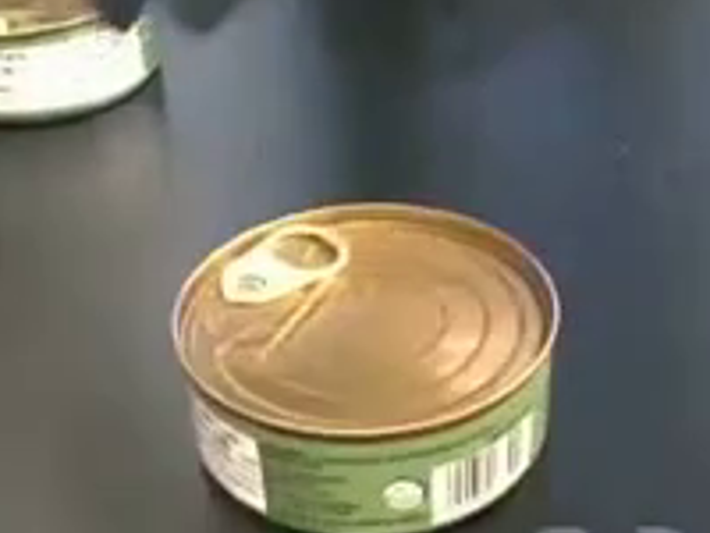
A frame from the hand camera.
Q1. how about pixel 282,435, is it farther than 50 centimeters from the camera
A1. No

Q2. Estimate how far from the lens pixel 633,65 is. (Unit: cm)
A2. 44.3

Q3. What's the z-distance of pixel 1,310 from the camera in cm?
A3. 33.0

